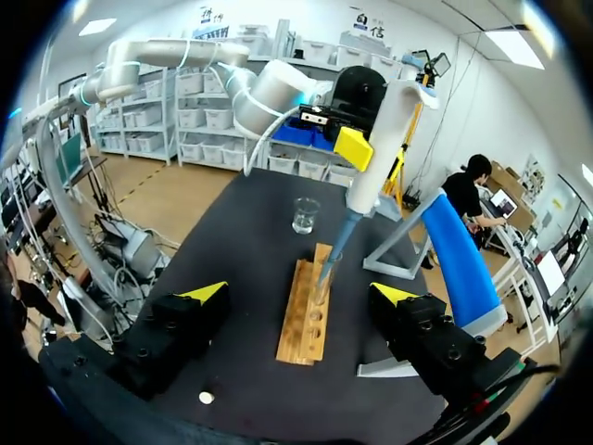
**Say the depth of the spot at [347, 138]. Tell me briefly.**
Roughly 0.15 m from the viewpoint.

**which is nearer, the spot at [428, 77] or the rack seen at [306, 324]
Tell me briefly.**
The rack seen at [306, 324], I think.

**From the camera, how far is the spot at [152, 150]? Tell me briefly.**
Around 2.18 m.

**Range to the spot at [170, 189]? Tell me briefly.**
About 1.80 m from the camera.

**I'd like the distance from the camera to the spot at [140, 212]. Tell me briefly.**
It's about 1.45 m away.

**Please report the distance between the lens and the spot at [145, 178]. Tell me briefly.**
Depth: 1.88 m.

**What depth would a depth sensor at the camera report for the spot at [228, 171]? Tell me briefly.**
The spot at [228, 171] sits about 2.23 m away.

